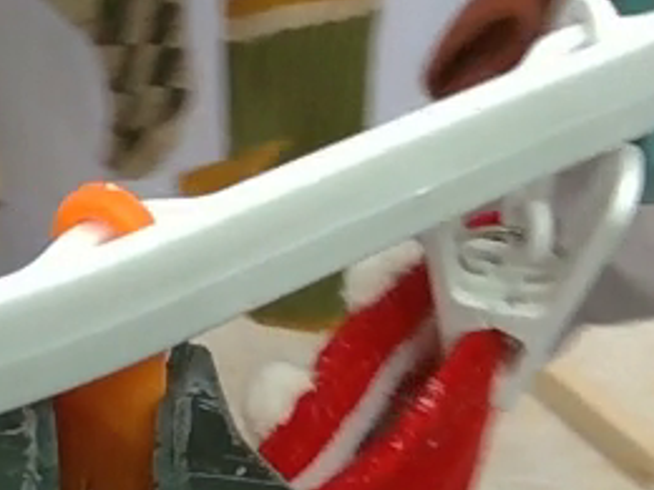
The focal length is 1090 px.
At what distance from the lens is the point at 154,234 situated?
0.392 ft

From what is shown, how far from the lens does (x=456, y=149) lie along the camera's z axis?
0.468 feet

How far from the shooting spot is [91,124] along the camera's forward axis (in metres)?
0.65

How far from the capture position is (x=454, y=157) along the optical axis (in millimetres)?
143
